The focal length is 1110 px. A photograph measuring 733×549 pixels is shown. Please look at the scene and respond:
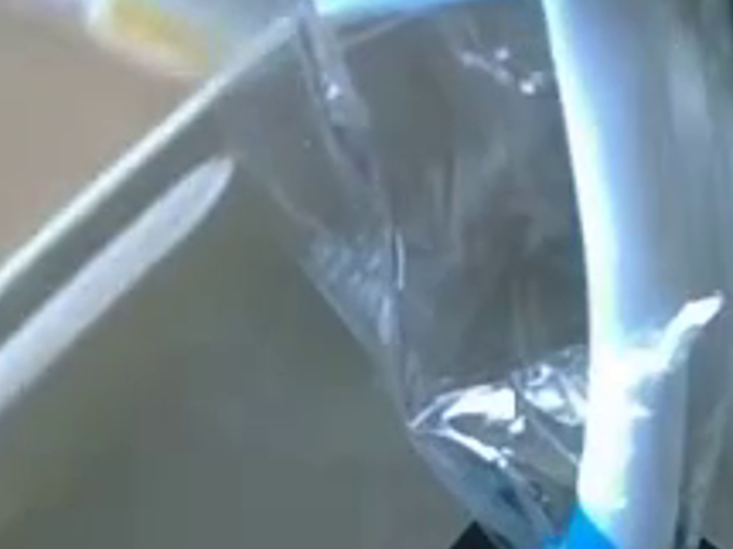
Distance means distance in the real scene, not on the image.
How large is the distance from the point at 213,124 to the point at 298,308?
2.70 inches

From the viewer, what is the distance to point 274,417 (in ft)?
0.600

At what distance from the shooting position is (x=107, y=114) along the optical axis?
0.185 m

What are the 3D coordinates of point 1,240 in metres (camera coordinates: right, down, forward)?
(-0.056, -0.005, 0.179)

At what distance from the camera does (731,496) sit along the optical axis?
19.2 centimetres

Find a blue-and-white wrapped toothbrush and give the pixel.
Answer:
(605, 260)

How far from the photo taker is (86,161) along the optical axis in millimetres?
184

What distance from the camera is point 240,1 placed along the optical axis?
191 millimetres

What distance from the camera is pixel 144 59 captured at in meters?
0.188

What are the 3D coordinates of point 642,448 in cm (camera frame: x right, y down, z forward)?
(1.9, 1.2, 7.3)

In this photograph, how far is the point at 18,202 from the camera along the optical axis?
0.181 meters

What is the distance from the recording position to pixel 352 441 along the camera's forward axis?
0.185 metres
